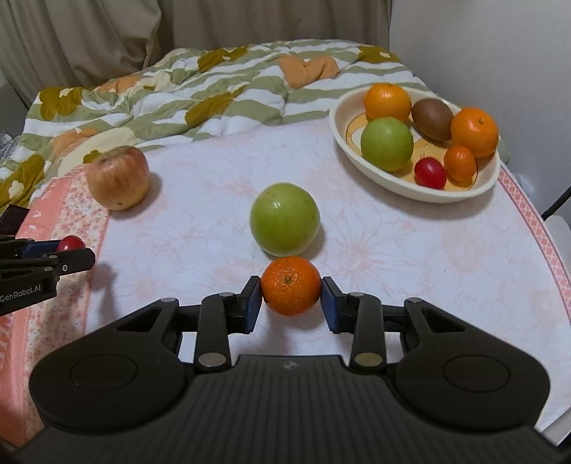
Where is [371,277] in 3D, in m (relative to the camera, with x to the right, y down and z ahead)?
(0.063, 0.043, 0.194)

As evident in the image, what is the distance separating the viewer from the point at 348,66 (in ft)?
2.621

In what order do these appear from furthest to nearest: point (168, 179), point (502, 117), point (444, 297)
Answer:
point (502, 117)
point (168, 179)
point (444, 297)

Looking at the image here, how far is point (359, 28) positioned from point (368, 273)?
1.437m

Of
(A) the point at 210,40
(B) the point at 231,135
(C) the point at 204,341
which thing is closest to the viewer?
(C) the point at 204,341

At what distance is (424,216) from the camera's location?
223 millimetres

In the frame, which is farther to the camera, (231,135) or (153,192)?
(231,135)

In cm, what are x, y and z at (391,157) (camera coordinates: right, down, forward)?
(9.4, -5.8, 22.7)

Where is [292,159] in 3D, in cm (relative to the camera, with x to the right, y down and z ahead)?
(0.4, -6.5, 27.5)

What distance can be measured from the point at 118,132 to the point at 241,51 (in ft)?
2.102

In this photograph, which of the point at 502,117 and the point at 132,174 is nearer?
the point at 132,174

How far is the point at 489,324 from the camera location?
0.158 m

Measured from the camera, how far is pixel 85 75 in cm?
90.1

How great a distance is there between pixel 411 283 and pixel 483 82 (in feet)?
2.708

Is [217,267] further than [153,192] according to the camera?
No

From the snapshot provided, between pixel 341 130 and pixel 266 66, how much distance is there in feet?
2.121

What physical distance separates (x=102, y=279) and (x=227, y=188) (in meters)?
0.155

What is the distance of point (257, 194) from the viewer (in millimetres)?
249

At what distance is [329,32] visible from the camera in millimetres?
1139

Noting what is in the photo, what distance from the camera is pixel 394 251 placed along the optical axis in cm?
20.5

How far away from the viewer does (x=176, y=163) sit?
288mm

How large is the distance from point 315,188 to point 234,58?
3.184 feet

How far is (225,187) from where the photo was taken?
0.846 feet
